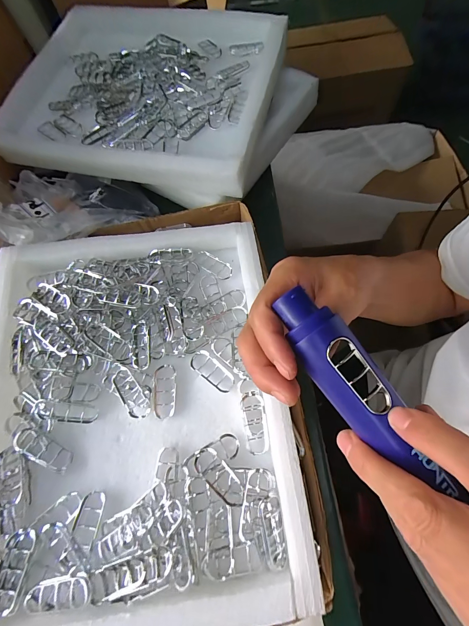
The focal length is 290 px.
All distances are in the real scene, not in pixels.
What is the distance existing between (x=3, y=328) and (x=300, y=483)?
12.40 inches

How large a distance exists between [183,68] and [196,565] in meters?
0.565

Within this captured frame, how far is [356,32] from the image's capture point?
1.151 m

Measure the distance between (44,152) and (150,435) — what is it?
367 millimetres

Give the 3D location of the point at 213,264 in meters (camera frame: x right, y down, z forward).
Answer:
(-0.023, -0.057, 0.343)

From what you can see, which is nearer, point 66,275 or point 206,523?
point 206,523

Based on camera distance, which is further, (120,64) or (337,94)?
(337,94)

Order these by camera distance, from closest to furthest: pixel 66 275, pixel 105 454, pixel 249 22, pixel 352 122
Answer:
pixel 105 454 < pixel 66 275 < pixel 249 22 < pixel 352 122

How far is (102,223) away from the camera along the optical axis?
1.268 feet

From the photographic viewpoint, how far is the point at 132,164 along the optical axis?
36.1cm

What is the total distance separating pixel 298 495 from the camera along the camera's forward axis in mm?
231

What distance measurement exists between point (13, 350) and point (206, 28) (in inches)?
19.64

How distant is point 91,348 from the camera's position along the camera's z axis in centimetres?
30.3

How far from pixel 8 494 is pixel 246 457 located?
0.201 meters

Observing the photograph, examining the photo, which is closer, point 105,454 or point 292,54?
point 105,454

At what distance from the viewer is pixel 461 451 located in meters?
0.128

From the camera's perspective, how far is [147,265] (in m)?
0.336

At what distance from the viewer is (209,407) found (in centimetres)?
29.2

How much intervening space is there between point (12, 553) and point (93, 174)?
408mm

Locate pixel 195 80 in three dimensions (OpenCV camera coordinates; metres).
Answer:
(-0.053, -0.323, 0.403)

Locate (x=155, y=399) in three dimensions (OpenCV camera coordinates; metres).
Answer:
(-0.075, 0.084, 0.294)

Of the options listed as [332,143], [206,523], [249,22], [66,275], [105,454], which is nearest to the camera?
[206,523]

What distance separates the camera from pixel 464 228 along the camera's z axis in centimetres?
31.3
